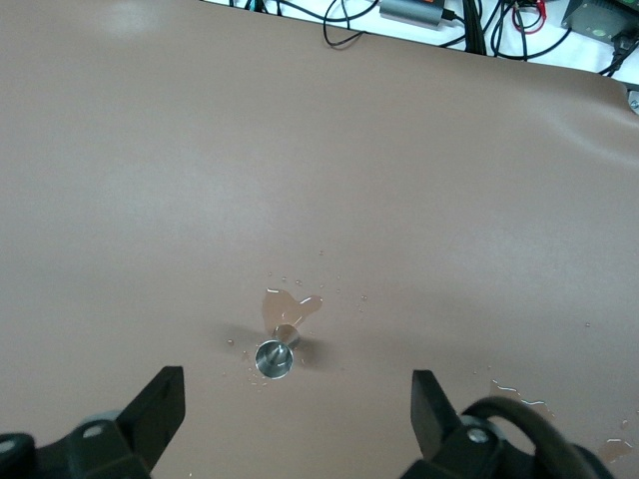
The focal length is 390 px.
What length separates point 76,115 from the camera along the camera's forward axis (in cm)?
60.6

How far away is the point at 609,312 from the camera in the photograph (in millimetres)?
588

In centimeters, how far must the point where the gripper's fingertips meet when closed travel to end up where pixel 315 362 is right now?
44.8

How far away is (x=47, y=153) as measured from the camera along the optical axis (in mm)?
607

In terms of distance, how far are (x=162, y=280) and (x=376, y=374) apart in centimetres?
36.3

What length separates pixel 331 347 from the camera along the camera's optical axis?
595 mm

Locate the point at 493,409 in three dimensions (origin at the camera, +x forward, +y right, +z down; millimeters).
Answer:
(421, 188, 182)

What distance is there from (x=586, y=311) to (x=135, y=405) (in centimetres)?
66.2

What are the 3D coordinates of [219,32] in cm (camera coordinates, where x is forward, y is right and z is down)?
(60.2, -16.2, -33.2)

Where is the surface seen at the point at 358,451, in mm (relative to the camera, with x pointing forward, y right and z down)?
(594, 56, 321)

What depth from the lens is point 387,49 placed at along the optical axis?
597mm

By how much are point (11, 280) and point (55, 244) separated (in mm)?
91

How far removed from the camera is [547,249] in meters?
0.590

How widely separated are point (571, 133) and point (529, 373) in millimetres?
376

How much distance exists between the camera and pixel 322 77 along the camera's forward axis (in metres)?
0.598

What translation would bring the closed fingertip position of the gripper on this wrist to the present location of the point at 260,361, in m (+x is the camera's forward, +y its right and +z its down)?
(0.321, -0.068, 0.086)

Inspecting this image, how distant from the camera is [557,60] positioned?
595 mm

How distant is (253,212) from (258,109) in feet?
0.526

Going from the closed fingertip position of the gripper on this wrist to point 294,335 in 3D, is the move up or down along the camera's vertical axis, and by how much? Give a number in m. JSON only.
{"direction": "down", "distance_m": 0.079}

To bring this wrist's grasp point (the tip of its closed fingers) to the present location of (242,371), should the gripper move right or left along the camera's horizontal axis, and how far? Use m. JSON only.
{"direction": "left", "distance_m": 0.114}

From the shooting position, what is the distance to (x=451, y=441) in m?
0.104
